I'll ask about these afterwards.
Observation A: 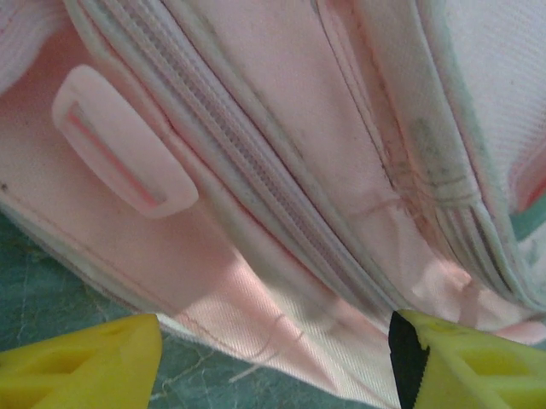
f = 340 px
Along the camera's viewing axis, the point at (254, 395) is 0.166 meters out.
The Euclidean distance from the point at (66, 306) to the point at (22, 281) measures 0.017 meters.
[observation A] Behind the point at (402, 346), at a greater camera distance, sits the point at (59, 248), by 0.030 meters.
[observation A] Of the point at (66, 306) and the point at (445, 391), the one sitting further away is the point at (66, 306).
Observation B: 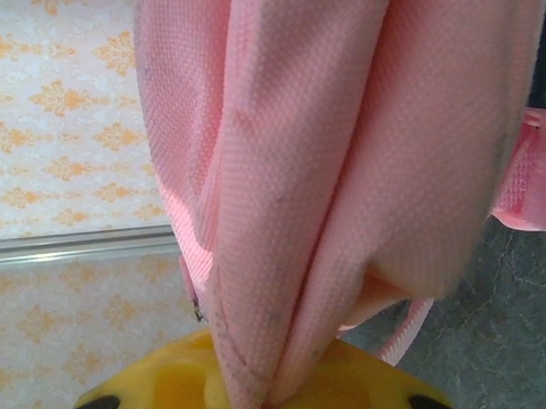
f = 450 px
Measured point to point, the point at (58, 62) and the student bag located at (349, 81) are 0.435 meters apart.
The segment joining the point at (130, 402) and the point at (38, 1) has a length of 0.392 meters.
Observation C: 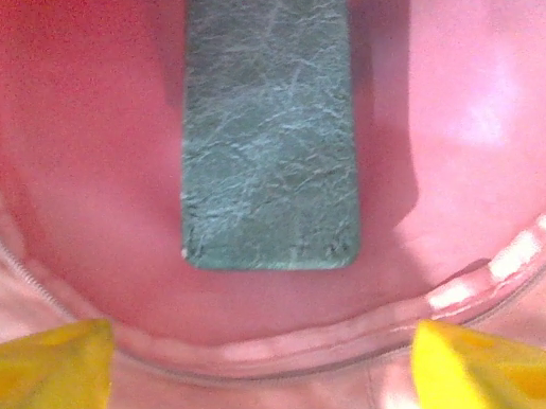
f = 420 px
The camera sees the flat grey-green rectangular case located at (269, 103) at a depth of 0.152 meters.
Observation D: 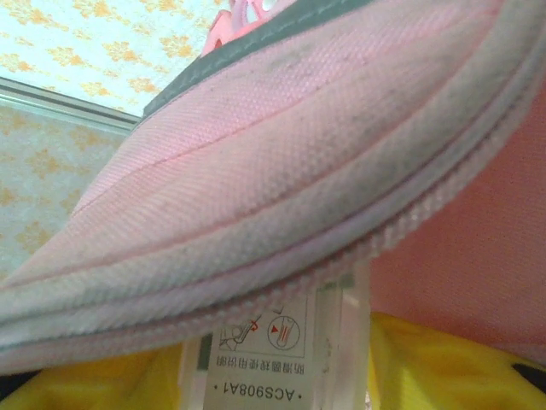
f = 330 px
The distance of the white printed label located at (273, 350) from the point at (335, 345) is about 0.016 meters.
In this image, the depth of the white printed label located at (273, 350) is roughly 0.083 meters.
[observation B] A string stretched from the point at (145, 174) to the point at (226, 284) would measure 0.606 meters.
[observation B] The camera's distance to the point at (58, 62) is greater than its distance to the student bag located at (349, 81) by 0.357 meters.
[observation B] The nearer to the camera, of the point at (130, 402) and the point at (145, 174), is the point at (130, 402).
